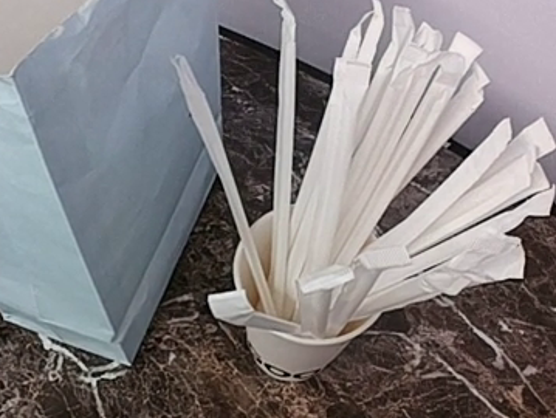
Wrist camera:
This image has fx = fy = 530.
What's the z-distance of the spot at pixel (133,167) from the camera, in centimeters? That's 25.6 centimeters.
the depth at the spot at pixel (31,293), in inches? Approximately 11.5 inches.
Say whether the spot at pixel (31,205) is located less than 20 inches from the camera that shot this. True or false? True.
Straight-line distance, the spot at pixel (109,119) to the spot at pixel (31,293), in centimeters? About 14.3 centimeters apart.
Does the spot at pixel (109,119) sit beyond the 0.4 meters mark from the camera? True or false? False.
